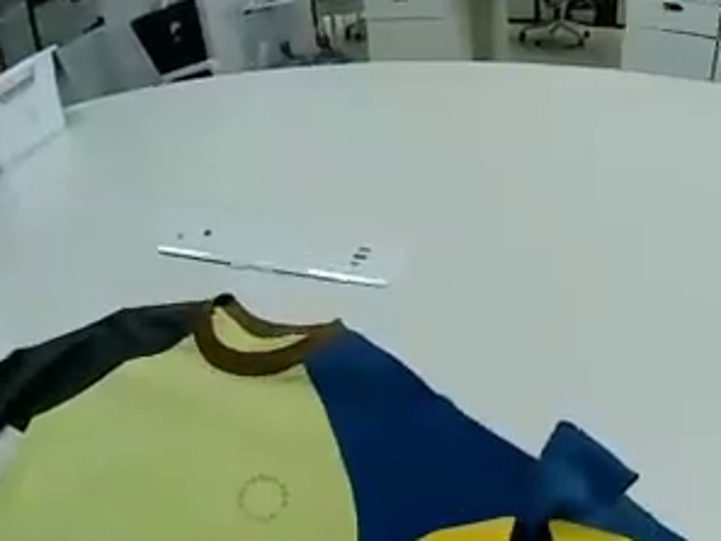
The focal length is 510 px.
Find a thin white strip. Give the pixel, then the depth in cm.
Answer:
(316, 275), 44.7 cm

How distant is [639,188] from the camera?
0.458 meters

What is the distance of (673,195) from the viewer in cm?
43.8

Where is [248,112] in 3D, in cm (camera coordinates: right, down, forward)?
(-20.7, -26.8, 85.4)

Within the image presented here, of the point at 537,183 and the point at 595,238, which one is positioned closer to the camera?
the point at 595,238

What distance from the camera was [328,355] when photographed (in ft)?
1.168

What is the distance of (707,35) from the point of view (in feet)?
4.942

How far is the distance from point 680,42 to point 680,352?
6.252ft

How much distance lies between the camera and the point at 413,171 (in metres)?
0.563

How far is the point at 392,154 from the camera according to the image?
1.995ft

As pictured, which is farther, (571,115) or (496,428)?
(571,115)

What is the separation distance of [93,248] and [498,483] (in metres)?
0.562

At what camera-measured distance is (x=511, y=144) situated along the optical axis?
0.575 meters

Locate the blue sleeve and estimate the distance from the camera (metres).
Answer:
[430,459], 0.279 metres

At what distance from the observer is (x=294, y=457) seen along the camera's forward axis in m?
0.302

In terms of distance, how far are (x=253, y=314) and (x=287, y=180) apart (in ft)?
0.746

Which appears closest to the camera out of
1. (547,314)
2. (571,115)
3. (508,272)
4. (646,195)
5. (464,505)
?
(464,505)

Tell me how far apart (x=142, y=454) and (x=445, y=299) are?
26.0 cm

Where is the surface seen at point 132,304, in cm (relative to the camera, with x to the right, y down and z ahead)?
(-23.4, 3.1, 48.0)
